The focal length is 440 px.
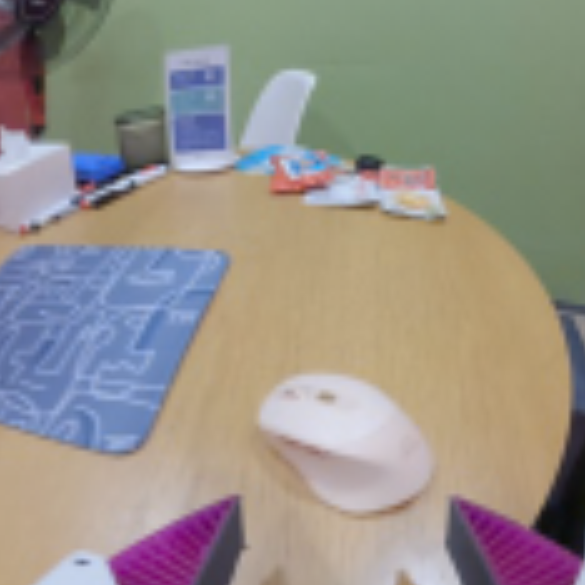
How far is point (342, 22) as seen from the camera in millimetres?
1149

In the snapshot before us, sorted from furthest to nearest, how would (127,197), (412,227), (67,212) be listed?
(127,197)
(67,212)
(412,227)

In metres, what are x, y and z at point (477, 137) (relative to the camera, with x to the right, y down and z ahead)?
(0.584, -0.523, 1.277)

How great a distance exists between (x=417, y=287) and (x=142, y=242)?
0.307 m

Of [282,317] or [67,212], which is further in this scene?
[67,212]

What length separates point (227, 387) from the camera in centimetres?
30.7

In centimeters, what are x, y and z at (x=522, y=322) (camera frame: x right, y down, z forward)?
(21.5, 2.4, 37.1)

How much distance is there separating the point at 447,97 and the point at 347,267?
1.074 metres

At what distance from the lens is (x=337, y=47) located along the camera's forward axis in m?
1.202

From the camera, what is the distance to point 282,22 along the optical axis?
1.177 metres

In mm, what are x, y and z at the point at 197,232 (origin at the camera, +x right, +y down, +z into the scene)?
(-111, -71, 501)

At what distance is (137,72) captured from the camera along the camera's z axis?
1.322 meters

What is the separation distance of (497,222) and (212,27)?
46.70 inches

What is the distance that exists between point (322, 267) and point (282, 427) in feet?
0.726

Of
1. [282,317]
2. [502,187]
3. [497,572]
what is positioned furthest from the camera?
[502,187]

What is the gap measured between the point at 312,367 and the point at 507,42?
4.237 feet

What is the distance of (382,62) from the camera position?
47.46 inches

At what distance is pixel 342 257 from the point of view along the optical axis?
45.3 centimetres

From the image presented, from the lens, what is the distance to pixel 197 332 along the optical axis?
0.356 meters

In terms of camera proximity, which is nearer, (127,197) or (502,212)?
(127,197)

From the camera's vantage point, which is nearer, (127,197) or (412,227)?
(412,227)

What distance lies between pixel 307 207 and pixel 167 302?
0.803 feet

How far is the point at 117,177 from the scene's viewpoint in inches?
25.62
